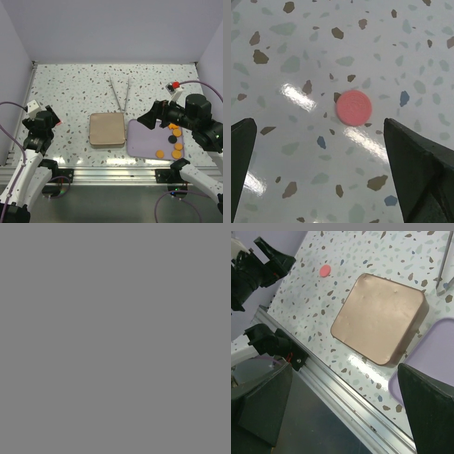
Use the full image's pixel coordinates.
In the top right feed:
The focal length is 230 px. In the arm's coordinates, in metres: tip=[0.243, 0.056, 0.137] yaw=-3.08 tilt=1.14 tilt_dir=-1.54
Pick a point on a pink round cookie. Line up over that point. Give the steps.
Pink round cookie: at (353, 106)
Spot straight below the gripper: (314, 139)
Gap right in the image ≈ 0.047 m
Gap up in the image ≈ 0.039 m
Image right, in the arm's axes = (cos(yaw), sin(yaw)) = (cos(-3.08), sin(-3.08)) = (-0.998, -0.062)
Image up, in the arm's axes = (-sin(yaw), cos(yaw)) = (0.062, -0.998)
Move = gap right · image right + gap up · image up = 0.047 · (-0.998, -0.062) + 0.039 · (0.062, -0.998) = (-0.044, -0.042) m
Goal = tip + move = (0.243, 0.056) + (-0.044, -0.042) = (0.199, 0.014) m
Distance to move = √((-0.044)² + (-0.042)²) = 0.061 m
Lined up to begin with (within 0.02 m)? 0.061 ≥ 0.02, so no
